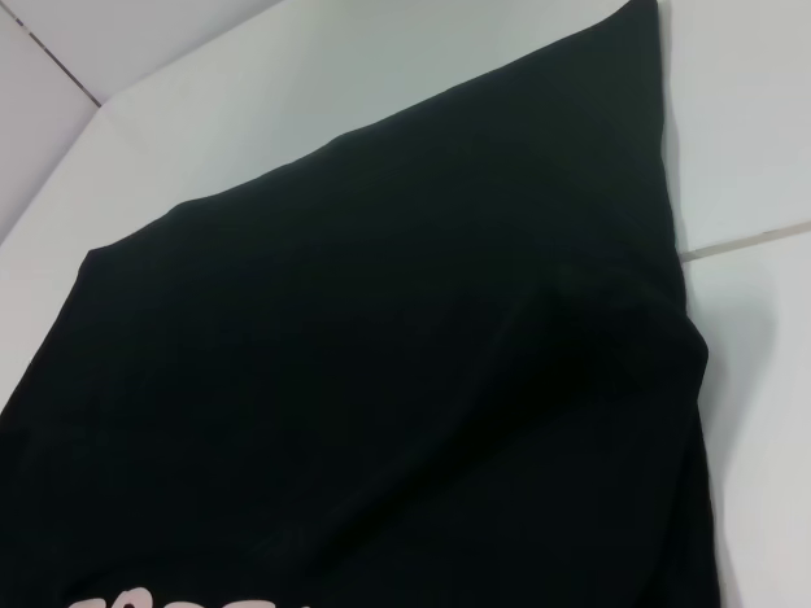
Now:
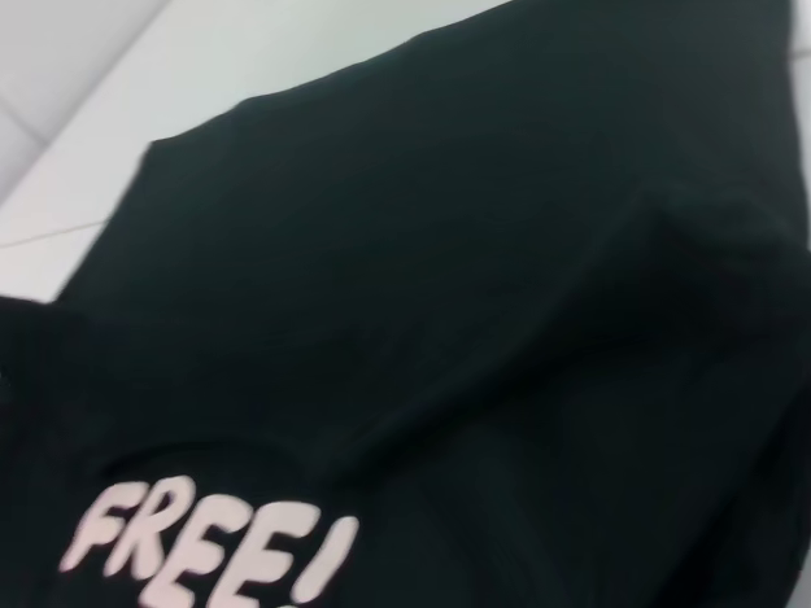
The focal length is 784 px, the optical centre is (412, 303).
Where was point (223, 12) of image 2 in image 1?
[101, 177]
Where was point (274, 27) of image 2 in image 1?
[156, 199]
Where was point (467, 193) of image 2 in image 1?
[381, 424]
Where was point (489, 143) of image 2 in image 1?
[398, 360]
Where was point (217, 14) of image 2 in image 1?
[94, 180]
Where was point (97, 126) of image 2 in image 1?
out of view
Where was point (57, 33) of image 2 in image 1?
out of view
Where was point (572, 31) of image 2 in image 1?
[469, 227]
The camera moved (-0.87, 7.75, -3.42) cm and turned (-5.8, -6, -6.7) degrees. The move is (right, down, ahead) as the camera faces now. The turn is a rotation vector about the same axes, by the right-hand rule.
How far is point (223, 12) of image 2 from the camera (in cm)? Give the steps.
Match in image 1: (101, 177)
Lens distortion: small
With the camera's turn undone = (101, 177) rotated by (5.8, 6, 6.7) degrees = (207, 69)
Shift in y = 69 - 12 = 57 px
Pixels from centre = 69 - 303 = -234 px
Depth = (focal length · move down - pixels from centre · move ahead) / shift = (784 · 7.75 - (-234) · (-3.42)) / 57 = (6076 - 800.28) / 57 = 5275.72 / 57 = 92.6 cm
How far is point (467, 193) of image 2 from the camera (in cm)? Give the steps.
Match in image 1: (381, 424)
Lens distortion: small
With the camera's turn undone = (381, 424) rotated by (5.8, 6, 6.7) degrees = (454, 344)
Shift in y = 344 - 193 = 151 px
Pixels from centre = 344 - 303 = 41 px
Depth = (focal length · move down - pixels from centre · move ahead) / shift = (784 · 7.75 - 41 · (-3.42)) / 151 = (6076 - (-140.22)) / 151 = 6216.22 / 151 = 41.2 cm
